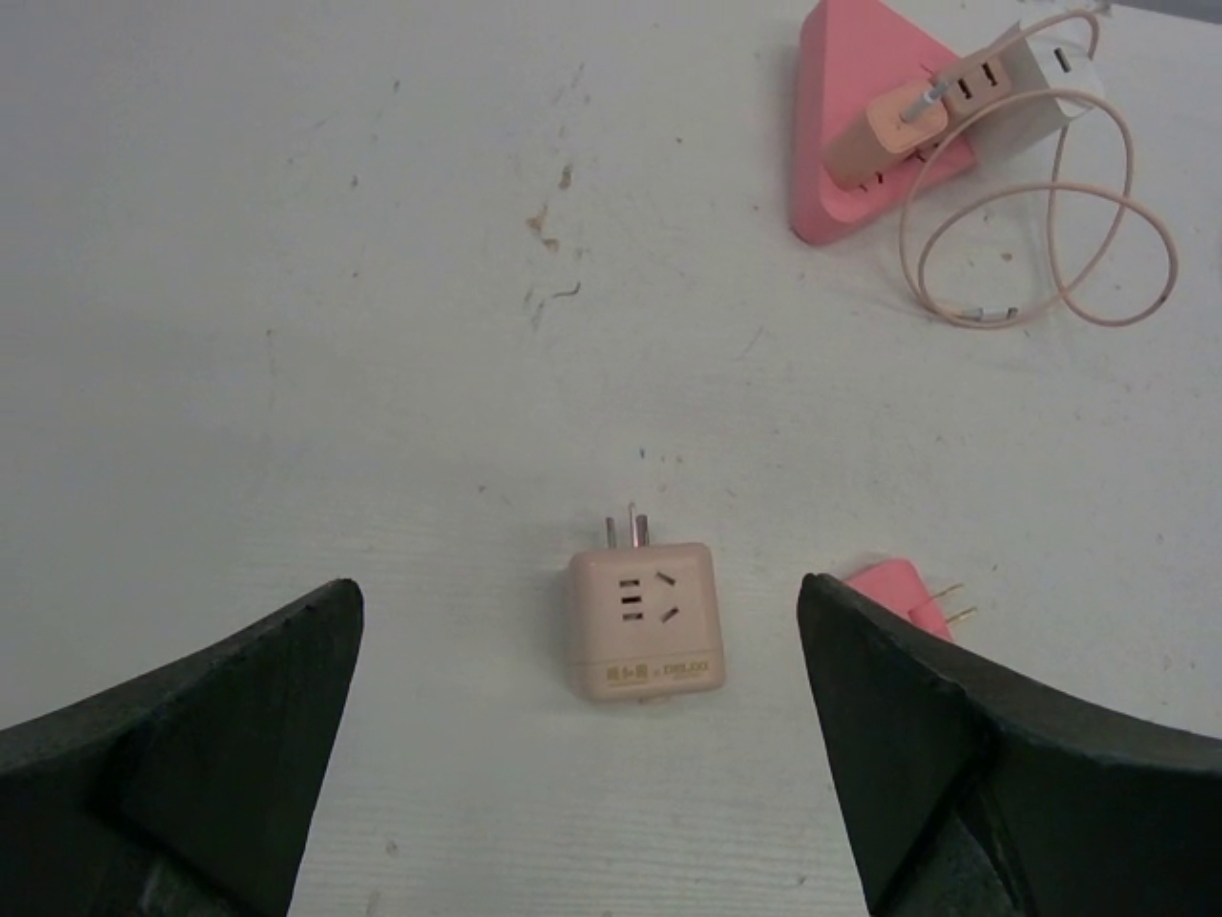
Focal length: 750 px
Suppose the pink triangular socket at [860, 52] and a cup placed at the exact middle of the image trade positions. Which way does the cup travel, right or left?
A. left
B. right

B

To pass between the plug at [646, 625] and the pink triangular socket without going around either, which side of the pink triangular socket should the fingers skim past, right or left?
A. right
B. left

B

